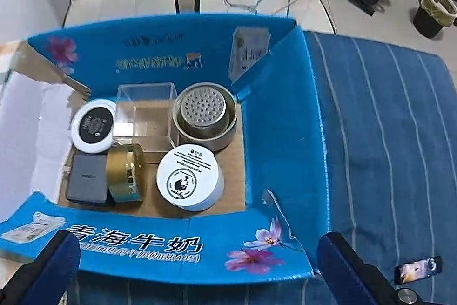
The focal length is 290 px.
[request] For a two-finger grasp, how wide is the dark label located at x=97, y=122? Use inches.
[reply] 2.0 in.
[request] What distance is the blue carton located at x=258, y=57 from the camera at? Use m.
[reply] 0.316 m.
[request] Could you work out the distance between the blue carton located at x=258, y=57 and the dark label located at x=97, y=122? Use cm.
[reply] 21.2 cm.
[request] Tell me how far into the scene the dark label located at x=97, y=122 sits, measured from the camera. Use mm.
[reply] 346 mm.
